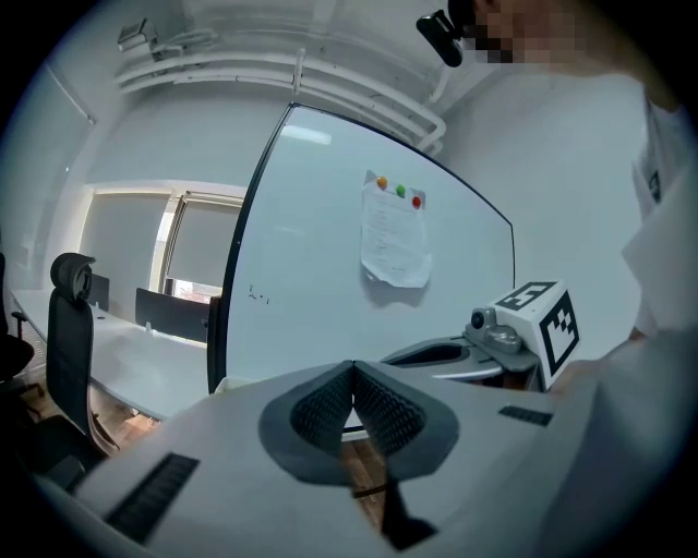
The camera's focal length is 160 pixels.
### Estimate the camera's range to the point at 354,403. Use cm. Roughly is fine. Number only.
10

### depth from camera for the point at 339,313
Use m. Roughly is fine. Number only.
0.36

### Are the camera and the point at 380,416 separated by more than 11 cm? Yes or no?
no

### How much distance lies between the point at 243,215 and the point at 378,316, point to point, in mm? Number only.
377

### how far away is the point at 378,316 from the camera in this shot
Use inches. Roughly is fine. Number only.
15

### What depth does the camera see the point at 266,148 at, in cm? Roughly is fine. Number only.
31

